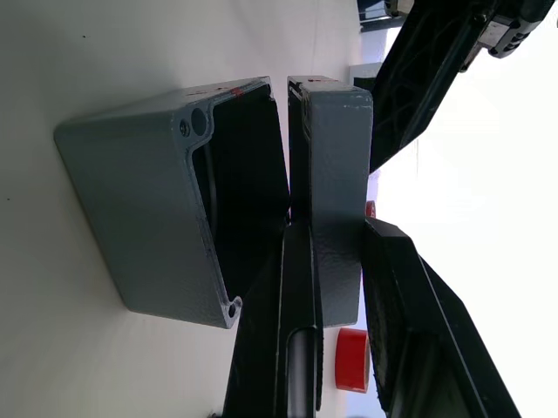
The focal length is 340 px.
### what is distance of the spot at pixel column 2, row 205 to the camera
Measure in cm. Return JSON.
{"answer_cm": 7.9}

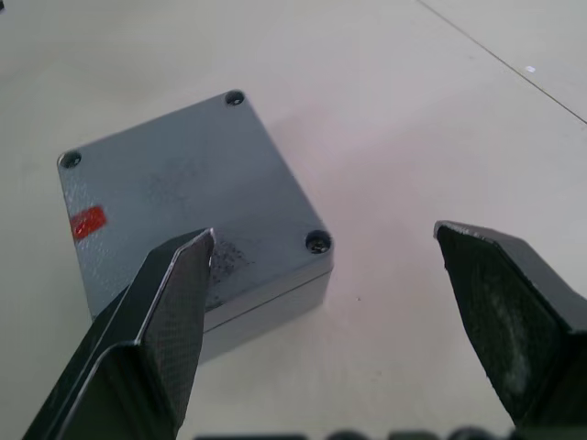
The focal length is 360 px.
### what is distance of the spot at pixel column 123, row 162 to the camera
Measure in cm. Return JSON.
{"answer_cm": 11.3}

